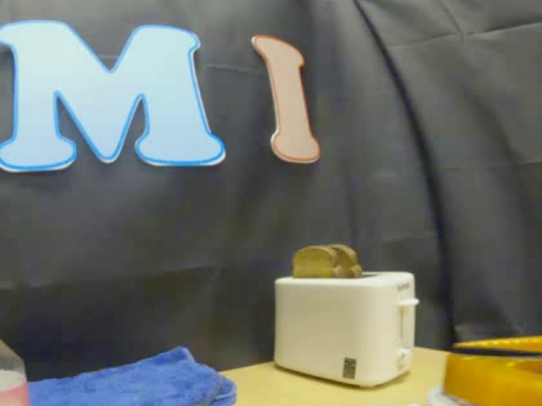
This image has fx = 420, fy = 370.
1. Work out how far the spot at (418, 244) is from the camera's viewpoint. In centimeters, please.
roughly 105.2 centimeters
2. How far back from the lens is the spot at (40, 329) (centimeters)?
roughly 50.0 centimeters
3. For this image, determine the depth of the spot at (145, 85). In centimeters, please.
roughly 68.0 centimeters
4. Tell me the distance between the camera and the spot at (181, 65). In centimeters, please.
roughly 73.9 centimeters
